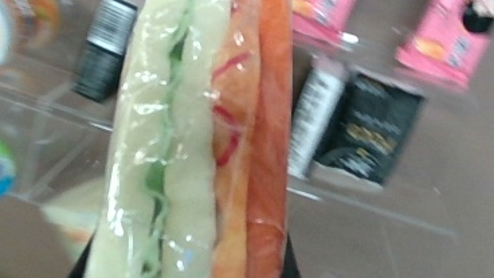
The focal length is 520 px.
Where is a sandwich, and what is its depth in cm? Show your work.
Pixel: (196, 179)
Endpoints: (108, 162), (286, 183)
Span in pixels = sqrt((286 - 108)^2 + (183 - 162)^2) = 179 px
Real span ≈ 4.6 cm
Depth = focal length * real span / span in pixels = 520 * 4.6 / 179 = 13.4 cm
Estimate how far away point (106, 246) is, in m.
0.119
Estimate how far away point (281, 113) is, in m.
0.143
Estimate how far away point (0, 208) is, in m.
0.543
